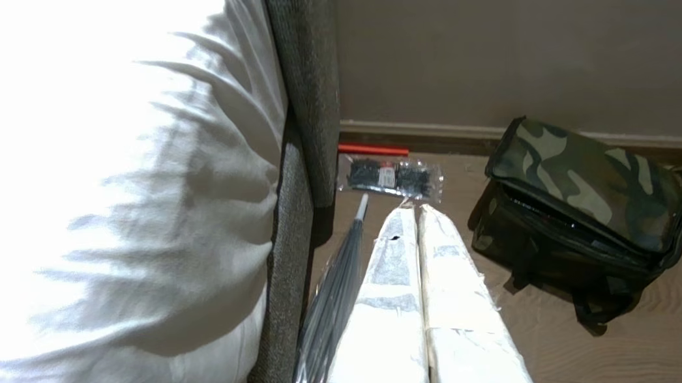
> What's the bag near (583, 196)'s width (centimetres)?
My estimate is 31.9 cm.
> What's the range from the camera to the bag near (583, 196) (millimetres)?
The bag near (583, 196) sits about 696 mm away.
